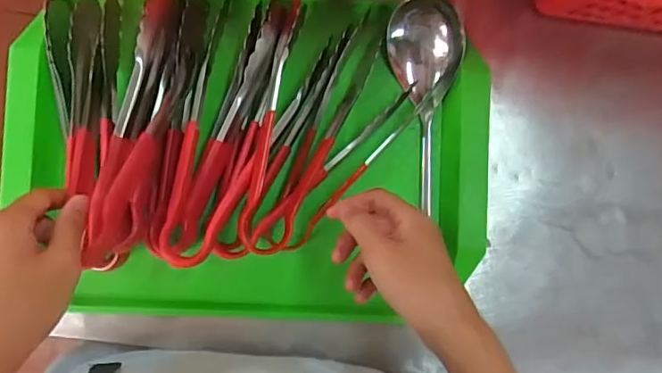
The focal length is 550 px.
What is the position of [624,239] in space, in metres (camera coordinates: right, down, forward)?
(0.278, 0.050, 0.524)

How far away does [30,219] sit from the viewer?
0.348 m

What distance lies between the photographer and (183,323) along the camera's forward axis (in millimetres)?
524

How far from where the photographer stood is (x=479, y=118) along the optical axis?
494 millimetres

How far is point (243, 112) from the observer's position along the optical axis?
1.559 ft

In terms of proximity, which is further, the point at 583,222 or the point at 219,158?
the point at 583,222

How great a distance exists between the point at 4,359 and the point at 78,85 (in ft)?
0.854

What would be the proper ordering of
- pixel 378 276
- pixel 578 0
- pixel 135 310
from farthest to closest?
pixel 135 310, pixel 578 0, pixel 378 276

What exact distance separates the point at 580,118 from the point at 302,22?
281 mm

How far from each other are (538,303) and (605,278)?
66 mm

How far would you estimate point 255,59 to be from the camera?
47.2cm

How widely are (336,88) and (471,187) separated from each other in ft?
0.502

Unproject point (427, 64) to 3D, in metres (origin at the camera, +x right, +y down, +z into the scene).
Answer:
(0.086, -0.108, 0.490)

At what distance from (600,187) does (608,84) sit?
0.099 metres

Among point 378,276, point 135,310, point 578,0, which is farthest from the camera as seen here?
point 135,310

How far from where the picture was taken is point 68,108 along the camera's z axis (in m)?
0.479

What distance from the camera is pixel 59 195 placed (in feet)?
1.284

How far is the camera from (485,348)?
1.127ft

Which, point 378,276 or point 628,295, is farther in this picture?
point 628,295

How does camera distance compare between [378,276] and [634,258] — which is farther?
[634,258]

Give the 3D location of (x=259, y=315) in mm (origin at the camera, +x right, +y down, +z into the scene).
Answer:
(-68, 121, 520)

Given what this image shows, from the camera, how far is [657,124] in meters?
0.520
